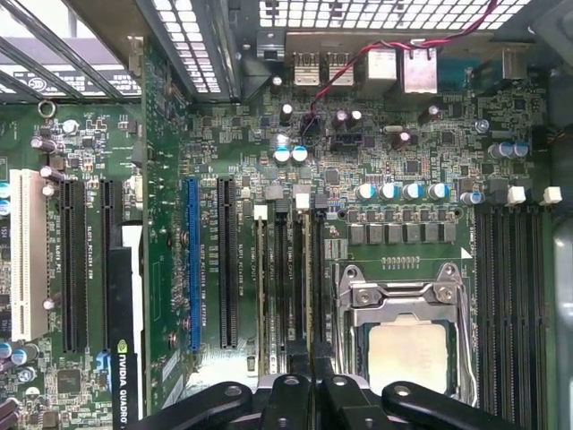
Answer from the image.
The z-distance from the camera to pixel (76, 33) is 7.5 inches.
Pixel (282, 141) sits 7.7 inches from the camera.
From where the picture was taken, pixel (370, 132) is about 7.8 inches away.
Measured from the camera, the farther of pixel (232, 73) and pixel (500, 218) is pixel (500, 218).
